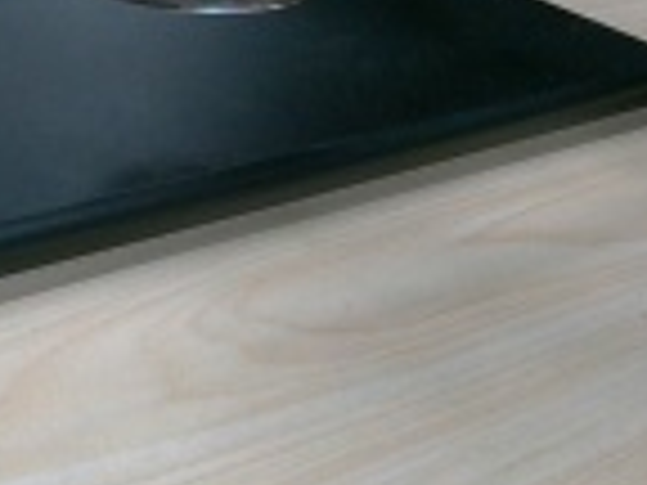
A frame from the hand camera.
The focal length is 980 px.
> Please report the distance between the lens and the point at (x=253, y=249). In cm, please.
24 cm
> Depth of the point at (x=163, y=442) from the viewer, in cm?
18 cm
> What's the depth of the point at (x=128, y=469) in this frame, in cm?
17 cm
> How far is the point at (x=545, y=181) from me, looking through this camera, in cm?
30 cm
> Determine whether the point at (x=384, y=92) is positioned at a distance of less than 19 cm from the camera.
No
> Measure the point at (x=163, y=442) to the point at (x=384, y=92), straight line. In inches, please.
7 in
